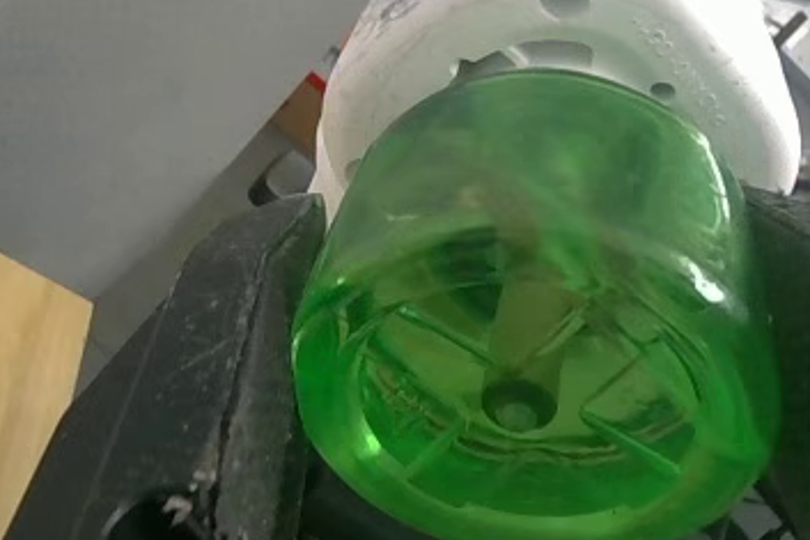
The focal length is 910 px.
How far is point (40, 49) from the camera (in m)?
0.738
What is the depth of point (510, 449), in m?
0.089
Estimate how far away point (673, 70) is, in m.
0.109
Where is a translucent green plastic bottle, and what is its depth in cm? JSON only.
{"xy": [533, 361], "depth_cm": 8.3}
